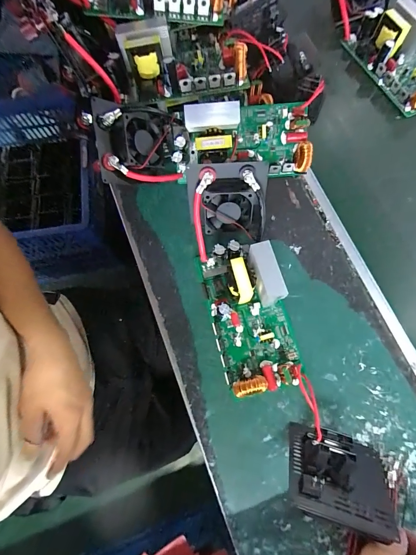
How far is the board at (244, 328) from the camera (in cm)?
36.2
